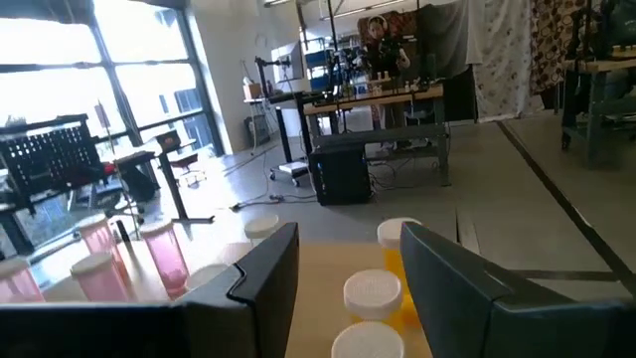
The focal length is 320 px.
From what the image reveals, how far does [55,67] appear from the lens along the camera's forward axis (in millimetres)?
3380

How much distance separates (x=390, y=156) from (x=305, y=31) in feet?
10.840

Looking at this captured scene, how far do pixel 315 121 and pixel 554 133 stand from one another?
9.340ft

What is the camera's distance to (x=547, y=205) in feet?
7.476

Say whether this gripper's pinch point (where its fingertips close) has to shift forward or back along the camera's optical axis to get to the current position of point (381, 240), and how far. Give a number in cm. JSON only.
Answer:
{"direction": "forward", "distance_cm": 7.9}

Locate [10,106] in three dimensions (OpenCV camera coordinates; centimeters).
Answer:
(-298.7, -68.7, 303.6)

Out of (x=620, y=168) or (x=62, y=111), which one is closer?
(x=620, y=168)

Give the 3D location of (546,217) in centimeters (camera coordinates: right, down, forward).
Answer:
(147.5, 25.3, 212.8)

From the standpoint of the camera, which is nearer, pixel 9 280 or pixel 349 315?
pixel 349 315

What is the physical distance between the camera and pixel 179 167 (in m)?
4.499

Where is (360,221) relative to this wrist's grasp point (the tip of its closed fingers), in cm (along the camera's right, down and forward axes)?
(26.9, 30.9, 241.9)

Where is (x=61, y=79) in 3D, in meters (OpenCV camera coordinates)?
(-2.823, -1.073, 3.415)

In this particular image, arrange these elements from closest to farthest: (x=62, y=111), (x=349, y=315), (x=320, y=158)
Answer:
1. (x=349, y=315)
2. (x=320, y=158)
3. (x=62, y=111)

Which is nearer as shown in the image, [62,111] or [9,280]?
[9,280]

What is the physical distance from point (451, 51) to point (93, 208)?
476.4 centimetres

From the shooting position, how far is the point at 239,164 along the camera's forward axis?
15.900ft

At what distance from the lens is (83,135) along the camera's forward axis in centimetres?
202.8

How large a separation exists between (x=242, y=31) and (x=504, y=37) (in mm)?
4098

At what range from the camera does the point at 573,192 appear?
238.5 centimetres

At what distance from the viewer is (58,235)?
3.218 metres

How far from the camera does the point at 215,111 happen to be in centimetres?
533.8

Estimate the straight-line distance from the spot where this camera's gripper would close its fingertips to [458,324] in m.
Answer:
0.045

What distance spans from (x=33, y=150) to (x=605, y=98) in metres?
4.129

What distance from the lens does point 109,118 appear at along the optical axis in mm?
3882

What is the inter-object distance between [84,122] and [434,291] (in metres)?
2.518

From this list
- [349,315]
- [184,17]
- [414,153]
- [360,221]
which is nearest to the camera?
[349,315]

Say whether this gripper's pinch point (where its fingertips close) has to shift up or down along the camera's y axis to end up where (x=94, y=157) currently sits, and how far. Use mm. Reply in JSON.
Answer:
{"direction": "up", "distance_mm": 160}
